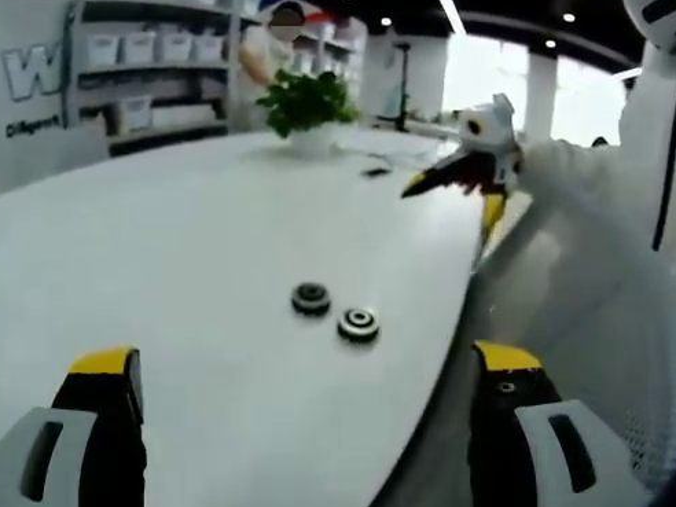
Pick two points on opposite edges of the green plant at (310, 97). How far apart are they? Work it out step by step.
Real size ≈ 28.2 cm
Edge pixels: (265, 108), (346, 89)
Size in the image = √((346 − 265)² + (108 − 89)²) = 83 px
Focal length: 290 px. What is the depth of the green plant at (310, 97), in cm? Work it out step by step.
Distance from the camera = focal length × real size ÷ size in the image = 290 × 28.2 ÷ 83 = 98.5 cm
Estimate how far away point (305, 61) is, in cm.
349.1
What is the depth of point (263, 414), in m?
0.190
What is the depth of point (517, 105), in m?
3.727
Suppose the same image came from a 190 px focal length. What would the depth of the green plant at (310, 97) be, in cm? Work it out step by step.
Distance from the camera = focal length × real size ÷ size in the image = 190 × 28.2 ÷ 83 = 64.6 cm
